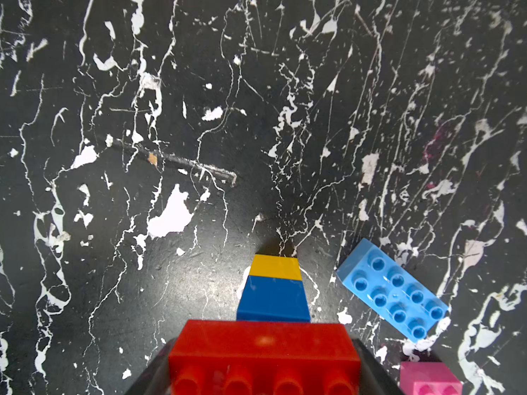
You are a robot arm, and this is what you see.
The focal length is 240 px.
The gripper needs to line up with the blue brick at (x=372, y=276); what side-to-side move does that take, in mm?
67 millimetres right
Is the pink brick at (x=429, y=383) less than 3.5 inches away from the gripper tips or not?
no
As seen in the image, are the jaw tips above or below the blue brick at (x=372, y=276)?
below
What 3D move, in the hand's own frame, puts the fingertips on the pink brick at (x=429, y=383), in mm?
110 millimetres right, 82 millimetres down, 35 millimetres forward
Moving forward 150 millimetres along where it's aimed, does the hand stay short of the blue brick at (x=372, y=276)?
no
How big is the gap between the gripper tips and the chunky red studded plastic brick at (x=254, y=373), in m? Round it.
0.02 metres
